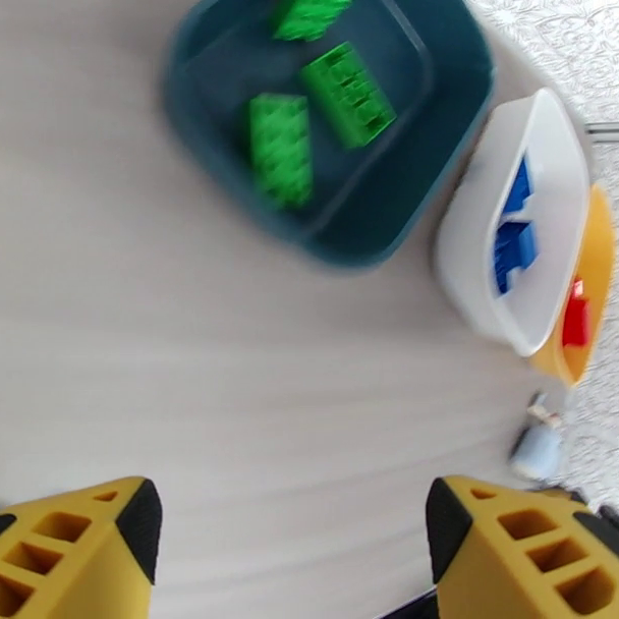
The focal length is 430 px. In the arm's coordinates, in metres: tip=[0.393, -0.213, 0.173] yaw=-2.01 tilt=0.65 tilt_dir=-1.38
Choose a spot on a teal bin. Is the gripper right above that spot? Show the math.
Teal bin: at (455, 144)
Going straight down, the gripper lands at: (128, 359)
Offset right in the picture ≈ 0.193 m
Offset up in the picture ≈ 0.136 m
Picture right, in the arm's axes = (cos(yaw), sin(yaw)) = (cos(-2.01), sin(-2.01)) = (-0.425, -0.905)
Picture up, in the arm's axes = (-sin(yaw), cos(yaw)) = (0.905, -0.425)
Move = offset right * picture right + offset up * picture up = 0.193 * (-0.425, -0.905) + 0.136 * (0.905, -0.425) = (0.041, -0.232) m
New position = tip + move = (0.393, -0.213) + (0.041, -0.232) = (0.434, -0.445) m
Length of the move = sqrt(0.041^2 + (-0.232)^2) = 0.236 m
Lined up (within 0.02 m)? 0.236 >= 0.02, so no
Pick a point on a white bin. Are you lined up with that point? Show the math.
White bin: at (470, 255)
Going straight down, the gripper lands at: (128, 359)
Offset right in the picture ≈ 0.229 m
Offset up in the picture ≈ 0.061 m
Picture right, in the arm's axes = (cos(yaw), sin(yaw)) = (cos(-2.01), sin(-2.01)) = (-0.425, -0.905)
Picture up, in the arm's axes = (-sin(yaw), cos(yaw)) = (0.905, -0.425)
Move = offset right * picture right + offset up * picture up = 0.229 * (-0.425, -0.905) + 0.061 * (0.905, -0.425) = (-0.042, -0.233) m
New position = tip + move = (0.393, -0.213) + (-0.042, -0.233) = (0.351, -0.446) m
Length of the move = sqrt((-0.042)^2 + (-0.233)^2) = 0.237 m
Lined up (within 0.02 m)? 0.237 >= 0.02, so no
